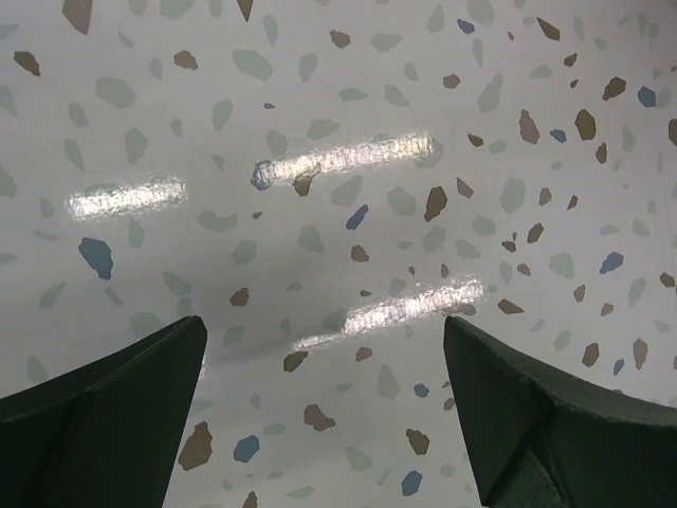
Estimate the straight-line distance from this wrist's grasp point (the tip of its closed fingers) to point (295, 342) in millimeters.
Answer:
78

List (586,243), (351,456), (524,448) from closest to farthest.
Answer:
1. (524,448)
2. (351,456)
3. (586,243)

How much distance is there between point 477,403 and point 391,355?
0.122 meters

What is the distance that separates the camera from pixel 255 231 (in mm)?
212

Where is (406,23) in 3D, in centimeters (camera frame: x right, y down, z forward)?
(3.3, -12.6, 22.1)

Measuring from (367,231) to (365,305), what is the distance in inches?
1.60

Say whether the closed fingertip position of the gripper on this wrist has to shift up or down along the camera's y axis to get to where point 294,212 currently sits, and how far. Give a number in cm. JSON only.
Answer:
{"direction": "up", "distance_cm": 4.8}

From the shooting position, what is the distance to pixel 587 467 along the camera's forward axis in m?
0.063

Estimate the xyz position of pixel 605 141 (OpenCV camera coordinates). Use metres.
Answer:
(0.162, -0.072, 0.255)

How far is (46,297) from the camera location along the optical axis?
0.192 metres

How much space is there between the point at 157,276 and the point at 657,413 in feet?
0.651

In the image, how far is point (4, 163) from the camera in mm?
184

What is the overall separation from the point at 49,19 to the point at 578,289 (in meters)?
0.317

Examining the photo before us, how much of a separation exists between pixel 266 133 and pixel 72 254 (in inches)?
4.30

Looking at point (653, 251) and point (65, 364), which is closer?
point (65, 364)

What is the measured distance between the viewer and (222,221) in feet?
0.681

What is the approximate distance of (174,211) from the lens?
202 millimetres

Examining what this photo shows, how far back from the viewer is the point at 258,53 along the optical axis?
20.5 cm

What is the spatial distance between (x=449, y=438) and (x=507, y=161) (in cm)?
16.8

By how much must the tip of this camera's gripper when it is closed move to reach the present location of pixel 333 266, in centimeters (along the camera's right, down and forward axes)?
(0.2, -2.0, 7.4)

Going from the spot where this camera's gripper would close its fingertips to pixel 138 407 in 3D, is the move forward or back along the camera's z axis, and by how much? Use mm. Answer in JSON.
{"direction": "back", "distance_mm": 49}

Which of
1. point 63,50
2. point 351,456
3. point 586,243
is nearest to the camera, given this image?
point 63,50

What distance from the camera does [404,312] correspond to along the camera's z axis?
23.3 centimetres

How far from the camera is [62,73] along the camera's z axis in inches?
7.36

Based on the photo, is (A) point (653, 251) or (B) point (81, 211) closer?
(B) point (81, 211)

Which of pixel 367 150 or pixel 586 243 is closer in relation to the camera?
pixel 367 150

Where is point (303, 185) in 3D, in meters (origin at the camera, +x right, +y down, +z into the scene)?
(-0.022, -0.037, 0.215)
